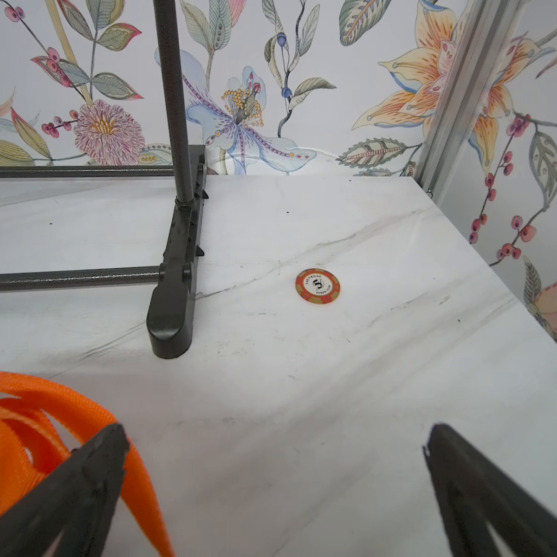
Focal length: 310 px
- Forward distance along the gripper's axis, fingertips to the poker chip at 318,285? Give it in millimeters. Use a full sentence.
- The along-axis distance from the fingertips to the poker chip at 318,285 works out to 181 mm.
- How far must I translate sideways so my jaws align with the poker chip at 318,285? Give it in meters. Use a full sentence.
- The arm's lateral step to align the jaws with the poker chip at 318,285 is 0.036 m to the right.
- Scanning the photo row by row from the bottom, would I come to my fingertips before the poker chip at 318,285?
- Yes.
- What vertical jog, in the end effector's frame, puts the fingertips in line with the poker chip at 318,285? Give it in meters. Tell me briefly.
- Shift 0.050 m down.
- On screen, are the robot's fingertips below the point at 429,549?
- No.
